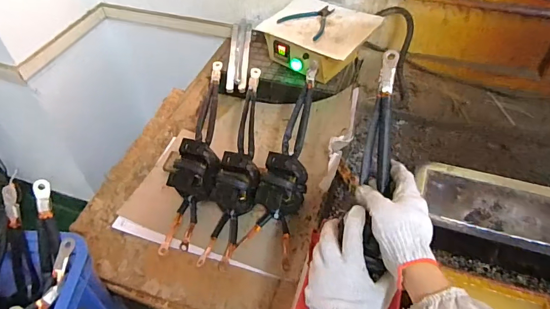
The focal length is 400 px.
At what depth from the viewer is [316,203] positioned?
802 mm

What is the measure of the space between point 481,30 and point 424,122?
11.07 inches

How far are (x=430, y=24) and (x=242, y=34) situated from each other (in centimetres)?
49.0

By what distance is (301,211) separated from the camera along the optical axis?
78.4cm

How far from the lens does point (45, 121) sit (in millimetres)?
1308

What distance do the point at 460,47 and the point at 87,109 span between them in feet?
3.90

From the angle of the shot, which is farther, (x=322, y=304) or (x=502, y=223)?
(x=502, y=223)

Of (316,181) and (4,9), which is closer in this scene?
(316,181)

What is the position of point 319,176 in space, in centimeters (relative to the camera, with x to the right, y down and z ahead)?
(9.2, 4.4, 81.6)

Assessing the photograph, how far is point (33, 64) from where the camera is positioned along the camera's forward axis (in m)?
1.17

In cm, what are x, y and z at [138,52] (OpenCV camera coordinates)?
(-48.1, -36.0, 140.5)

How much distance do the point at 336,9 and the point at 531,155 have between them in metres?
0.56

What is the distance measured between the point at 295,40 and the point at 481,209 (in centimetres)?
54.4

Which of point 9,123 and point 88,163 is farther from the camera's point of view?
point 88,163

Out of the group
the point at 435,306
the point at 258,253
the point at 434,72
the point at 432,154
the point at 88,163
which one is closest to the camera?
the point at 435,306

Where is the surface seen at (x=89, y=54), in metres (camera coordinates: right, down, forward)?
(-0.613, -0.330, 1.321)

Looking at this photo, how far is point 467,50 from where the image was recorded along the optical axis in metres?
1.00

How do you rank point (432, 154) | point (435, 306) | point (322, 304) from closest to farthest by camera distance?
point (435, 306), point (322, 304), point (432, 154)

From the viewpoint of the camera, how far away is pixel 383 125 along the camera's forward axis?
0.55 meters

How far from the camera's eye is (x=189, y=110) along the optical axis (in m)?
1.01

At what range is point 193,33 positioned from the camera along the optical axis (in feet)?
4.67

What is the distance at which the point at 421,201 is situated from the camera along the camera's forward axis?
1.596 ft

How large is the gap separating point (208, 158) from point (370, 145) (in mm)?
361
